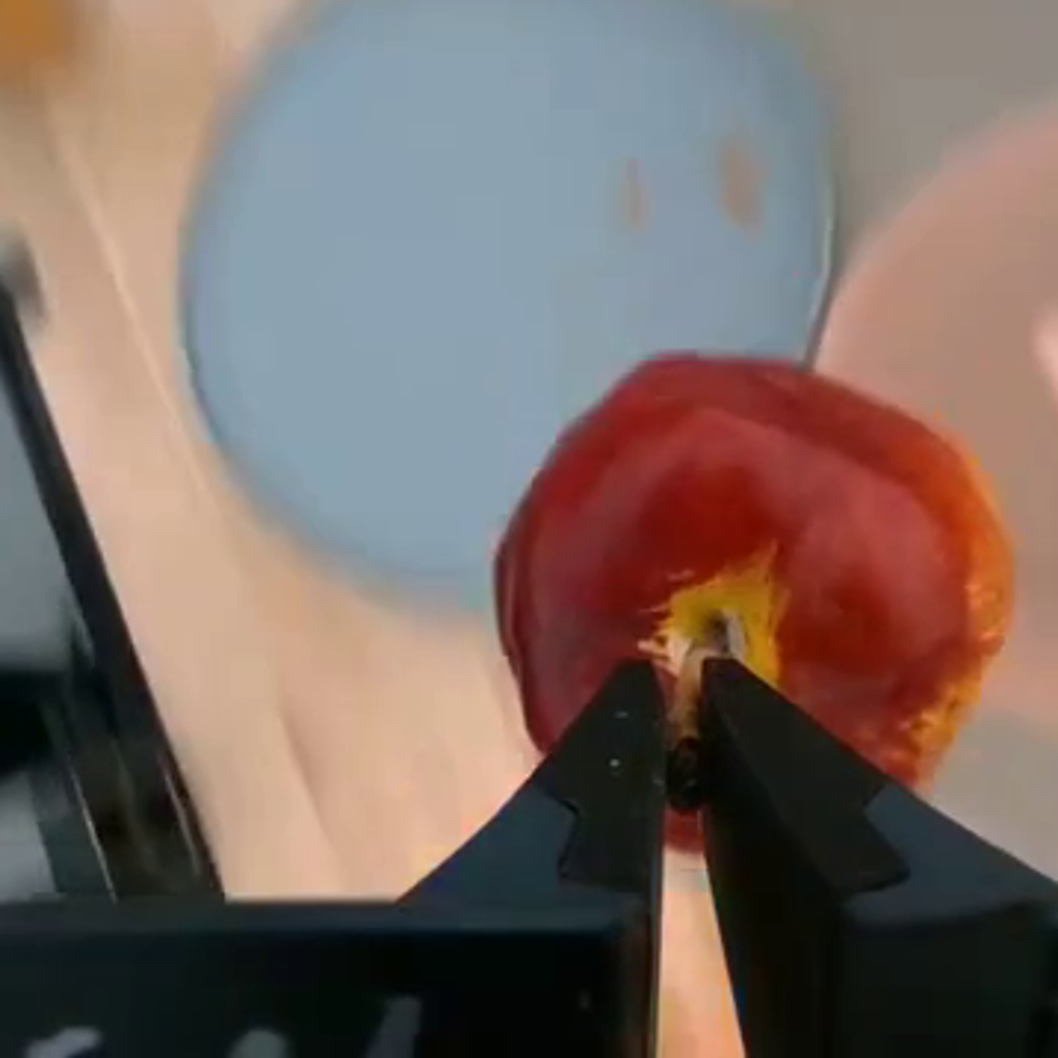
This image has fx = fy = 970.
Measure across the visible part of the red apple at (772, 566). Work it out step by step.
Real span ≈ 7.5 cm
Endpoints: (502, 541), (1008, 589)
Span in the image = √((1008 − 502)² + (589 − 541)²) = 508 px
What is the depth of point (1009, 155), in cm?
27.1
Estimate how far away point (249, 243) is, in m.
0.40
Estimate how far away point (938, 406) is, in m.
0.32
